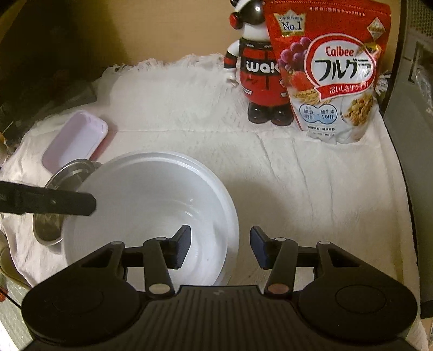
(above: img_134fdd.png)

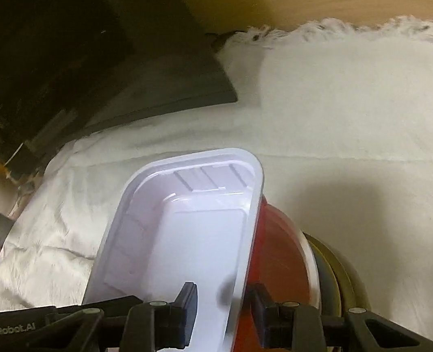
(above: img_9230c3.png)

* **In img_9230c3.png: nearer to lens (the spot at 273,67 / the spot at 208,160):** spot at 208,160
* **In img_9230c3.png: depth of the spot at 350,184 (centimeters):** 31.3
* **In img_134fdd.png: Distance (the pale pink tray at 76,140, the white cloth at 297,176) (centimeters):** 48.1
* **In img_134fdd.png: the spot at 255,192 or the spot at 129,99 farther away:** spot at 129,99
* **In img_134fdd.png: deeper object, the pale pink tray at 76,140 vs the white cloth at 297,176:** pale pink tray
